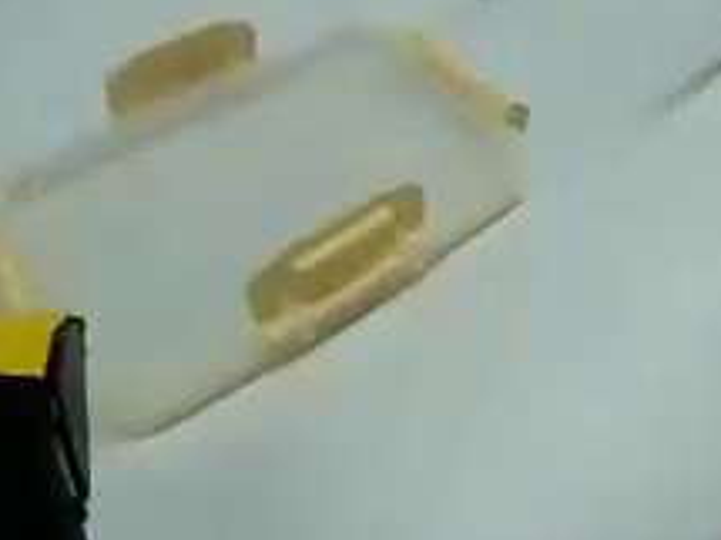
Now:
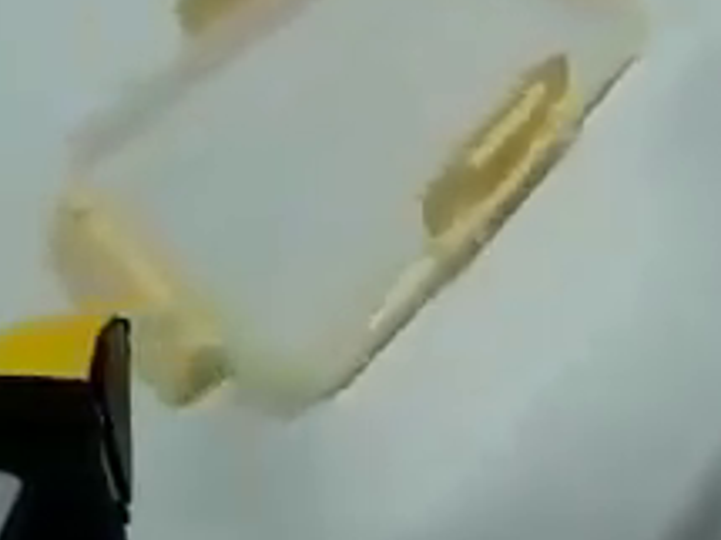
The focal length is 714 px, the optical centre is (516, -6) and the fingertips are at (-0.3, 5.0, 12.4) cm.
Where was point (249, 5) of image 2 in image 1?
[173, 97]
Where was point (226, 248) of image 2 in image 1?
[94, 296]
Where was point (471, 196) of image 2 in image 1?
[298, 296]
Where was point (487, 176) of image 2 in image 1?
[316, 281]
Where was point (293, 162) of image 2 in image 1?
[172, 238]
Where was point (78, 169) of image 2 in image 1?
out of view
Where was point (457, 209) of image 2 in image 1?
[284, 305]
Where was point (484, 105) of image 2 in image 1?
[327, 218]
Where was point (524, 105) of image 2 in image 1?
[363, 225]
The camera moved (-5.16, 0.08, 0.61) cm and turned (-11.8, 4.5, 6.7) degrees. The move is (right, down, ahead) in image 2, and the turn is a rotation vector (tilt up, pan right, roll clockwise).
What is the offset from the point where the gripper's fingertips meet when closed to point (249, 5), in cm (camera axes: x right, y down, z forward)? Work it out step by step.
In image 1: (173, 97)
Lens distortion: too large to triangulate
Estimated depth ≈ 21.7 cm
Right of the camera ≈ -8.5 cm
Down from the camera ≈ 0.3 cm
From the fingertips = (right, down, depth) − fingertips = (-8.5, 0.3, 21.7) − (-0.3, 5.0, 12.4) = (-8.2, -4.7, 9.3) cm
Would closing now pinch that exact spot? no
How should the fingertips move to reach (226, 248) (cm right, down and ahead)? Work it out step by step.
In image 1: (94, 296)
Lens distortion: too large to triangulate
Estimated depth ≈ 17.1 cm
Right of the camera ≈ -7.8 cm
Down from the camera ≈ 6.8 cm
From the fingertips = (right, down, depth) − fingertips = (-7.8, 6.8, 17.1) − (-0.3, 5.0, 12.4) = (-7.5, 1.8, 4.7) cm
Would closing now pinch that exact spot? no
